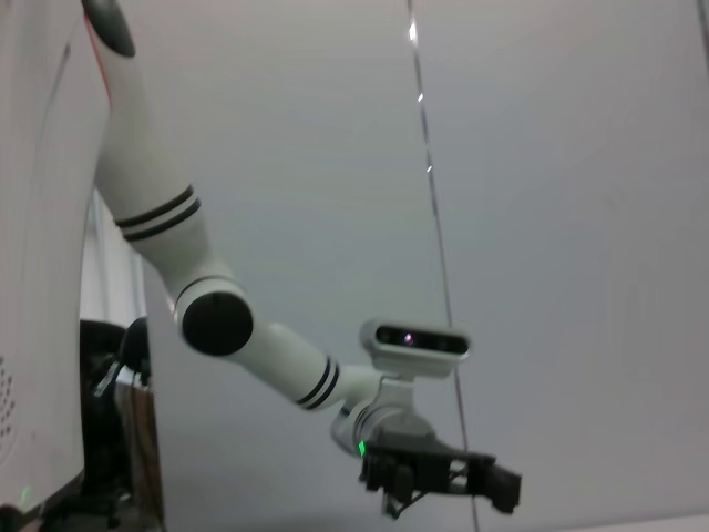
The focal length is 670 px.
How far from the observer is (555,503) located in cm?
91.4

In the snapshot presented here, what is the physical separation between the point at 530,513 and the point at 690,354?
30.9 centimetres

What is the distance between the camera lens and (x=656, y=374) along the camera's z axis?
0.93 metres

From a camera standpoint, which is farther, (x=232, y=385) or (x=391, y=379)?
(x=232, y=385)

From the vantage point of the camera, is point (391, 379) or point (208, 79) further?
point (208, 79)

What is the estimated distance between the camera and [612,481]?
917 millimetres

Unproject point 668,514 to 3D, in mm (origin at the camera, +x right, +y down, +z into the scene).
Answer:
(413, 333, 911)

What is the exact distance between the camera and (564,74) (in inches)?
37.38

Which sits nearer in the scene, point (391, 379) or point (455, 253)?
point (391, 379)

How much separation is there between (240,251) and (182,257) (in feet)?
1.15

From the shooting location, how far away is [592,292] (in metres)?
0.93

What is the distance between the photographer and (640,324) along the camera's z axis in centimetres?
93.0

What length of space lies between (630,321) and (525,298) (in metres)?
0.15

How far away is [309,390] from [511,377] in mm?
393

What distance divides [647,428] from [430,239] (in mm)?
390

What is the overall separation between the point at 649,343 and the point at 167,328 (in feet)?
2.17

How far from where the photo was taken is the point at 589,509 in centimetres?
91.5

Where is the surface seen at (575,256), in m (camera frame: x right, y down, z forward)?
(0.297, -0.015, 0.937)

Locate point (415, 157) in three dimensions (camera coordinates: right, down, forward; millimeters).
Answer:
(76, -154, 939)

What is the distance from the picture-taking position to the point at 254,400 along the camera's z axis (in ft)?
3.02

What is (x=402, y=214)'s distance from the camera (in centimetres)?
93.5
